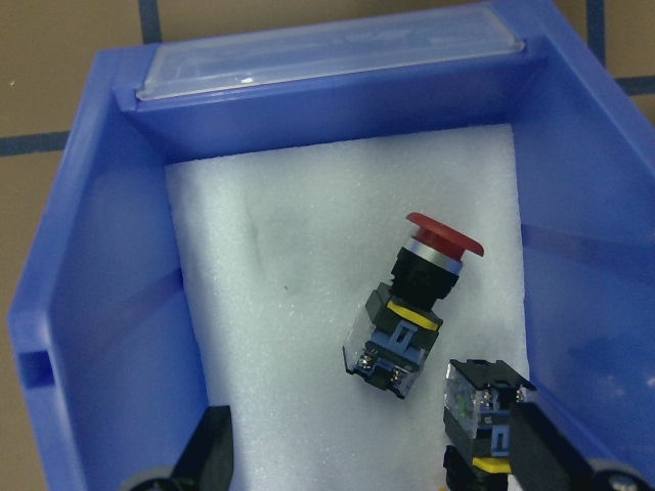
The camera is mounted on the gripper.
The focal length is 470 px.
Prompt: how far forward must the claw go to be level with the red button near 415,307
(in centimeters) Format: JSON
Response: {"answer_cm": 5.1}

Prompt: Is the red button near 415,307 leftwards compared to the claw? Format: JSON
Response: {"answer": false}

